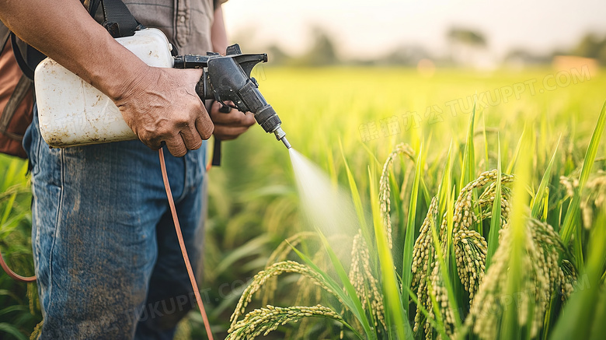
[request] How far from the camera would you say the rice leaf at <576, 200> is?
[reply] 52.4 centimetres
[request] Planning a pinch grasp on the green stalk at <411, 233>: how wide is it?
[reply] 1.0 centimetres
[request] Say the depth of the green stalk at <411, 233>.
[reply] 56.6 centimetres
